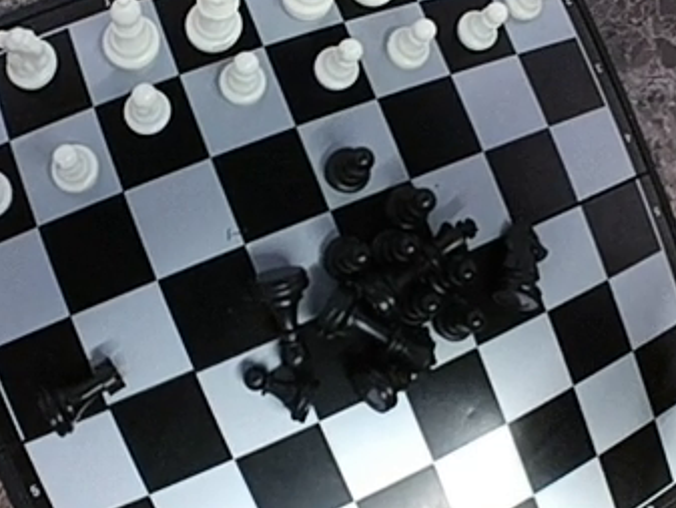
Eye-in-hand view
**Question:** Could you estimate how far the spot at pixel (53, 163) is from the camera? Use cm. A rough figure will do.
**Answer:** 22

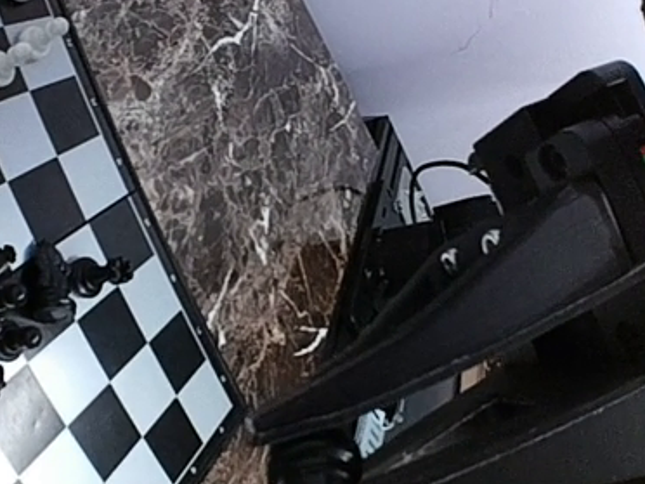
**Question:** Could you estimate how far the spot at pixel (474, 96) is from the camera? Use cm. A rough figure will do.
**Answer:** 66

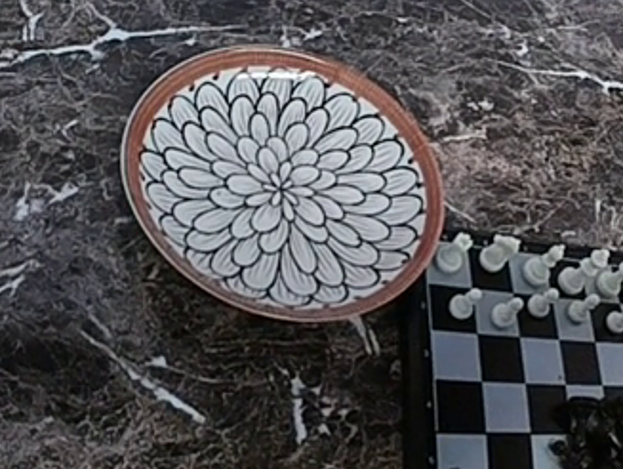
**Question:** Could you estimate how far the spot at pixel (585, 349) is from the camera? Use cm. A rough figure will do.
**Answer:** 42

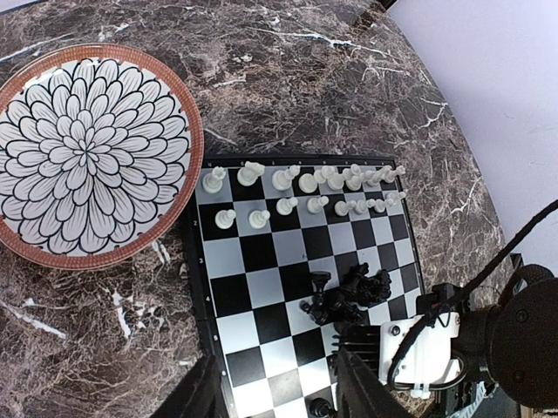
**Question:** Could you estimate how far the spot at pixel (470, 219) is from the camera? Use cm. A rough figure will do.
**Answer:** 47

